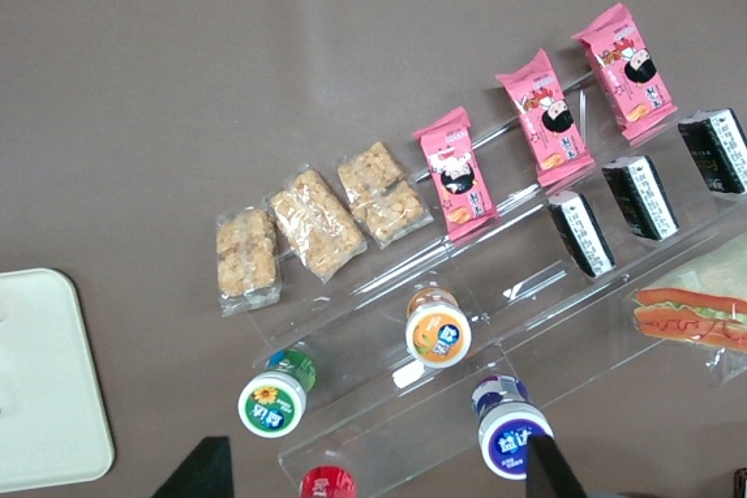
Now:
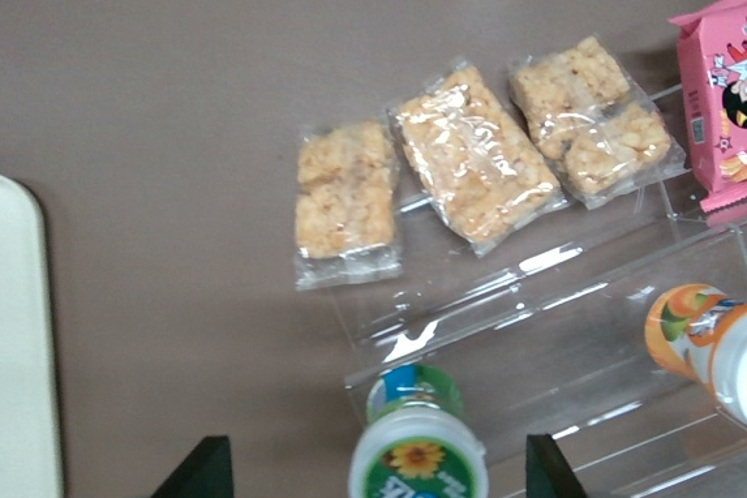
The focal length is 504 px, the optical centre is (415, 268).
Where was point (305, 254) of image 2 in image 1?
[225, 296]
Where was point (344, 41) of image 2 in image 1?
[235, 160]
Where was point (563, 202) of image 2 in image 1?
[365, 247]
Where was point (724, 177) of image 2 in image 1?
[452, 222]
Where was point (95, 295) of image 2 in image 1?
[113, 331]
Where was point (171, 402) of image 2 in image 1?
[168, 388]
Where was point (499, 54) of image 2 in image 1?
[330, 154]
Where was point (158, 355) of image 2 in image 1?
[156, 361]
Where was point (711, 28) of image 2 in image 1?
[427, 140]
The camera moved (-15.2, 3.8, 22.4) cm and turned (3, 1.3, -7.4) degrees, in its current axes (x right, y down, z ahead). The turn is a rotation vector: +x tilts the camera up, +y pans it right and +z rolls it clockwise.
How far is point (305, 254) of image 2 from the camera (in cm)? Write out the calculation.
Match in image 1: (225, 296)
Lens distortion: small
With the camera's turn undone = (225, 296) rotated by (-3, -1.3, 7.4) degrees = (207, 297)
Disparity in x = 207 − 305 = -98 px
Pixels from centre = 207 − 415 = -208 px
Depth = (focal length × move right − pixels from centre × move ahead) / disparity = (504 × (-15.2) − (-208) × 22.4) / (-98) = (-7660.8 − (-4659.2)) / (-98) = -3001.6 / (-98) = 30.6 cm
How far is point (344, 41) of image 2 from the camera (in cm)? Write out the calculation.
Match in image 1: (235, 160)
Lens distortion: small
With the camera's turn undone = (235, 160) rotated by (-3, -1.3, 7.4) degrees = (238, 164)
Disparity in y = 164 − 41 = 123 px
Pixels from centre = 164 − 268 = -104 px
Depth = (focal length × move down − pixels from centre × move ahead) / disparity = (504 × 3.8 − (-104) × 22.4) / 123 = (1915.2 − (-2329.6)) / 123 = 4244.8 / 123 = 34.5 cm
